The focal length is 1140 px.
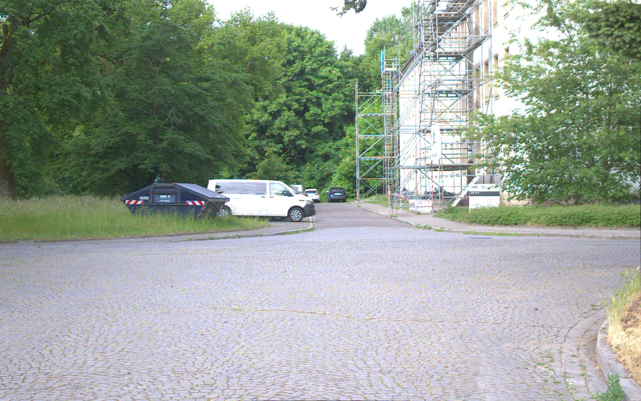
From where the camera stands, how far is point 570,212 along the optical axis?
38103 mm

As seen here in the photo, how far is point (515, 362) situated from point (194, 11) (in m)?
71.0

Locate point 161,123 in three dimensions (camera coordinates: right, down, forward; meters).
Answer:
(-9.29, -4.29, 67.85)

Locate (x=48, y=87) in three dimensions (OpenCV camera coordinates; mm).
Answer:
(-13950, -5607, 59250)

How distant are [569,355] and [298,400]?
132 inches

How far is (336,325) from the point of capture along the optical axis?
40.4ft

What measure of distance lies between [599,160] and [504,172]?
11295 millimetres

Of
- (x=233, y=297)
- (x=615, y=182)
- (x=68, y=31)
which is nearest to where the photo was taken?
(x=233, y=297)

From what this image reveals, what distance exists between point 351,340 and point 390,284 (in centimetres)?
591

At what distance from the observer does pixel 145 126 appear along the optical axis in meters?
67.6

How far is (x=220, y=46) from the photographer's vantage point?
79019mm

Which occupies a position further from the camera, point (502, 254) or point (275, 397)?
point (502, 254)

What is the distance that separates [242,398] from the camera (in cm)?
829

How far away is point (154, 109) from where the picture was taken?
69.5 meters

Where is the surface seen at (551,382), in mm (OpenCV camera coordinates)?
(1862, 1476, 9143)

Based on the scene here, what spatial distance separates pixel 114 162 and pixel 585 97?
35350mm

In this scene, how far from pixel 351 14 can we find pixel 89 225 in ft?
65.4

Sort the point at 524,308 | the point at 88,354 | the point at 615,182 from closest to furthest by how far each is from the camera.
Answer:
the point at 88,354, the point at 524,308, the point at 615,182

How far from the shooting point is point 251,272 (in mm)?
19963

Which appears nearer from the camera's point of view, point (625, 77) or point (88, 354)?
point (88, 354)

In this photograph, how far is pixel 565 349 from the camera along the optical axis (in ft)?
35.8

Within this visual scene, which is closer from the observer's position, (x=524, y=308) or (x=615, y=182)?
(x=524, y=308)

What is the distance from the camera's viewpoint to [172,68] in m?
71.0
